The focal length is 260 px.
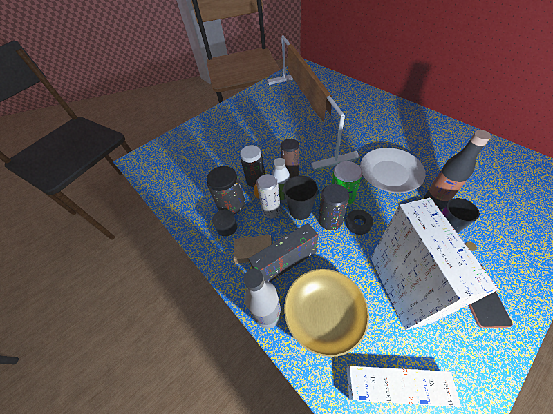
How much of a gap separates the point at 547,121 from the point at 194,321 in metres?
1.480

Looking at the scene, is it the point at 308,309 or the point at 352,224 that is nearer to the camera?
the point at 308,309

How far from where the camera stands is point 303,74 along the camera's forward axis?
0.879m

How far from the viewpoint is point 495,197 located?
71.1 cm

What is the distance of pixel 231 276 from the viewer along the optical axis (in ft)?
2.080

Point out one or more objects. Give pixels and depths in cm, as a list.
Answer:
- jar [226,189]: 65.2 cm
- cylinder [225,223]: 67.4 cm
- bottle [262,299]: 42.6 cm

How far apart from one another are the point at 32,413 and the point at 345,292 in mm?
1394

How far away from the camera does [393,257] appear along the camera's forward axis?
51.5 centimetres

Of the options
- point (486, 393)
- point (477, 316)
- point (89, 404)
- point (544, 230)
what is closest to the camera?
point (486, 393)

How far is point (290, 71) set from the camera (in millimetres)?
995

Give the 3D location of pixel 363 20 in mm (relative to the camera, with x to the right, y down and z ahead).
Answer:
(322, -693, 946)

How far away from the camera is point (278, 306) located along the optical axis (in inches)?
19.33

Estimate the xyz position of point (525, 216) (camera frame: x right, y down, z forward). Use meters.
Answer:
(0.654, 0.025, 0.671)

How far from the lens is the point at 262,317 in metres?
0.468

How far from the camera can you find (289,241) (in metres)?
0.573

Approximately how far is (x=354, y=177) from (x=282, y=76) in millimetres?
768

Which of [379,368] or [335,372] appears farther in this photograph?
[335,372]

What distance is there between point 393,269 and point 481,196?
1.358 ft
